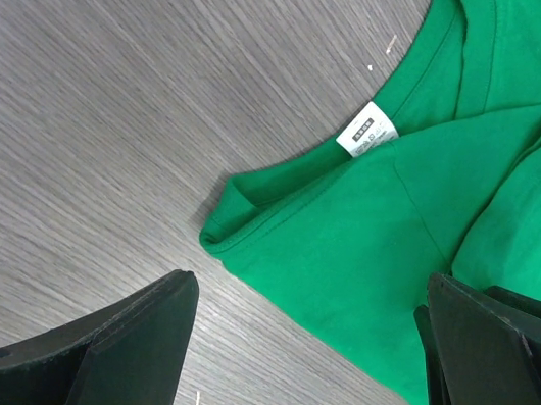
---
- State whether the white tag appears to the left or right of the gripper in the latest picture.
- right
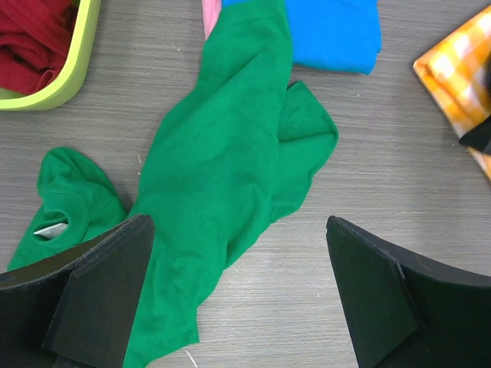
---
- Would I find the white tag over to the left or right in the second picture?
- left
